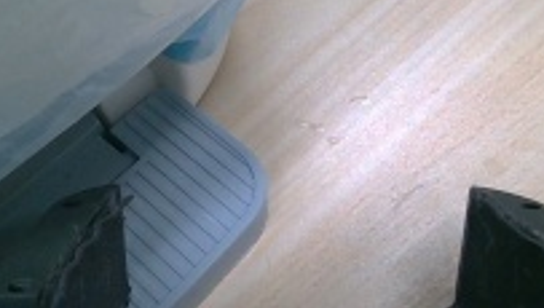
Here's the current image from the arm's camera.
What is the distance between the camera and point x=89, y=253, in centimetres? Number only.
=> 7.9
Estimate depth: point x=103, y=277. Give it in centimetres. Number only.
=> 8.5
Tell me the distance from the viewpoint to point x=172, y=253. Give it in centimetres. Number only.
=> 11.0
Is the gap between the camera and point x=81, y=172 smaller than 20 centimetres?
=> Yes
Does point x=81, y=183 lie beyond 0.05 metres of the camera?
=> Yes
